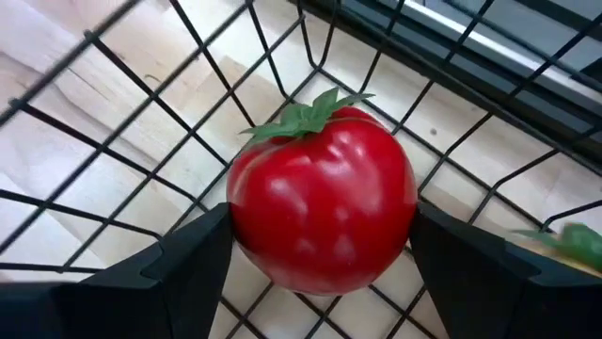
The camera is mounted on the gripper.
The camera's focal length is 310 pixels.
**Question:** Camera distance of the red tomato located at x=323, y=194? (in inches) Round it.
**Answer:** 3 in

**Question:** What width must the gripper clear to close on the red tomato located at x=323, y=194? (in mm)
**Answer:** 60 mm

